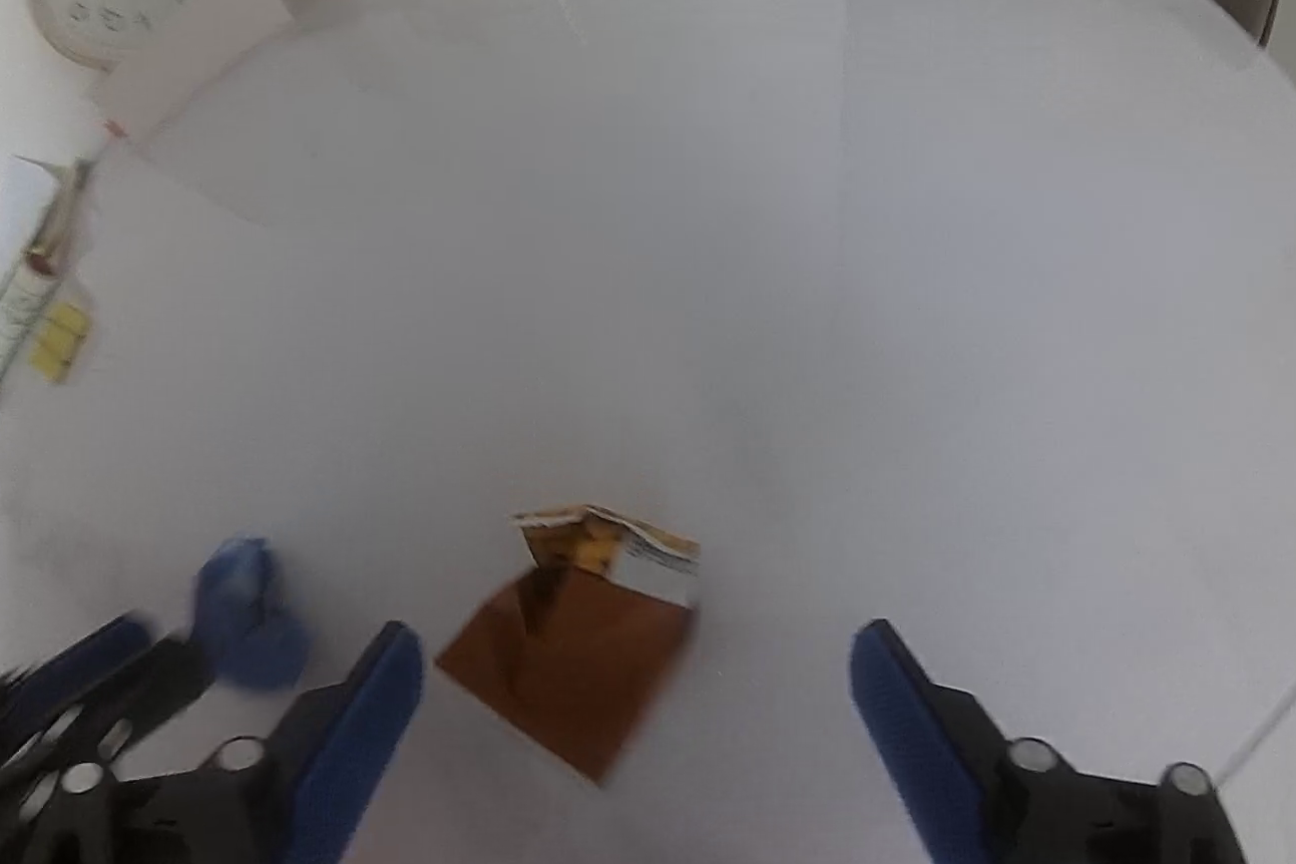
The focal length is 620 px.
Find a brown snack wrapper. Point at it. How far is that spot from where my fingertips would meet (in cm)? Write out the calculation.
Where the fingertips would meet: pixel (640, 636), depth ≈ 12.9 cm
Brown snack wrapper: pixel (576, 667), depth ≈ 13.4 cm
Ahead = object depth - fingertip depth = 13.4 - 12.9 = 0.5 cm
Right of the fingertips ≈ -1.4 cm
Down from the fingertips ≈ 0.9 cm
Total distance = √(ahead² + right² + down²) = √(0.5² + (-1.4)² + 0.9²) = 1.7 cm
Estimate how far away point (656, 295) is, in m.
0.179
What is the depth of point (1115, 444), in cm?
13.3
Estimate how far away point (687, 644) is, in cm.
14.6
